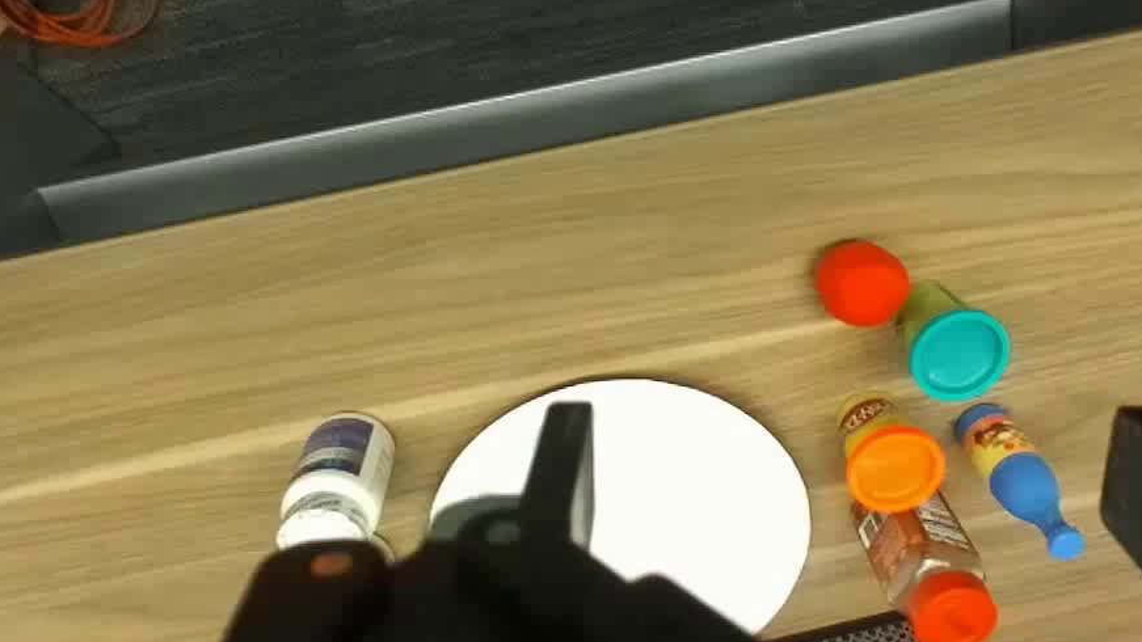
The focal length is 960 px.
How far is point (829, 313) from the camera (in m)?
0.525
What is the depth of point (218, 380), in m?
0.504
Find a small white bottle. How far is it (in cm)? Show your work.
Location: (344, 468)
Endpoints: (294, 475), (385, 495)
Apparent size = √((385 − 294)² + (495 − 475)²) = 93 px
Actual size ≈ 4.5 cm
Depth = focal length × actual size ÷ apparent size = 960 × 4.5 ÷ 93 = 46.5 cm
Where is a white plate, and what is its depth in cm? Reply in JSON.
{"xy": [699, 524], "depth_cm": 57.5}
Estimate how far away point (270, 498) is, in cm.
53.8
